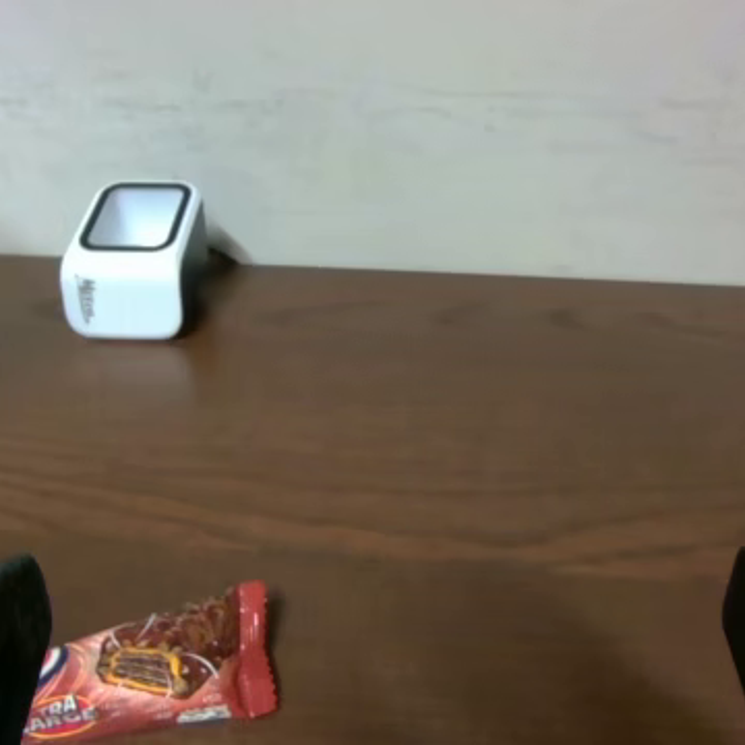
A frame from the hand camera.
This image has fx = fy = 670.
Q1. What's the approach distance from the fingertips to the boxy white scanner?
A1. 38.7 cm.

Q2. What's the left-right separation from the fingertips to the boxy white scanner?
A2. 17.4 cm to the left.

